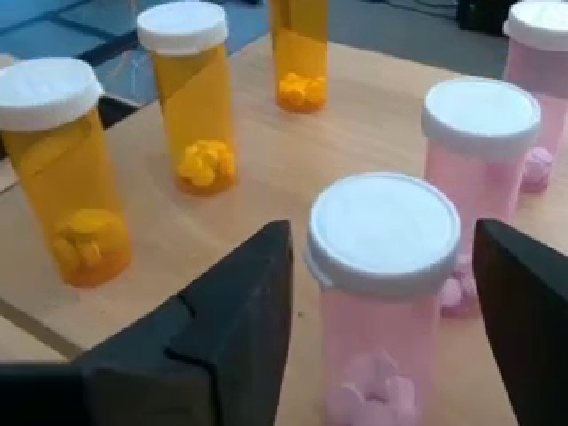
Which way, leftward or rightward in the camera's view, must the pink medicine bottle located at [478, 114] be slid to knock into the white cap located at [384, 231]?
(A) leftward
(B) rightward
(A) leftward
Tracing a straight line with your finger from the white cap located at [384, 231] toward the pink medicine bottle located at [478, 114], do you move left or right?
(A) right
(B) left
(A) right
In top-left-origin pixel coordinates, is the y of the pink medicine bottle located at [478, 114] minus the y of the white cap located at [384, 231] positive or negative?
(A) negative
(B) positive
(A) negative
